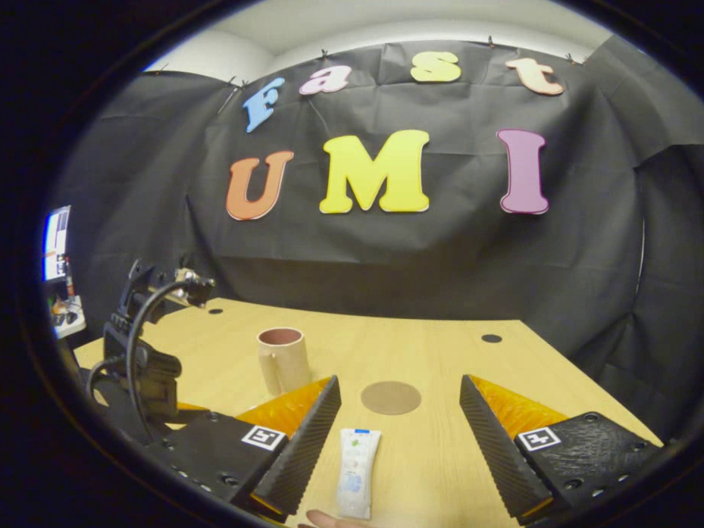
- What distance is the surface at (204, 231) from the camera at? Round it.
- 99cm
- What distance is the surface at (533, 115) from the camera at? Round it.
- 47cm
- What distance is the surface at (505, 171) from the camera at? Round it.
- 54cm
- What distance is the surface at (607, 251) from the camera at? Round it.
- 40cm
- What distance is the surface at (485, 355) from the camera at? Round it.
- 41cm
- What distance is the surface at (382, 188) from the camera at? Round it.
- 72cm
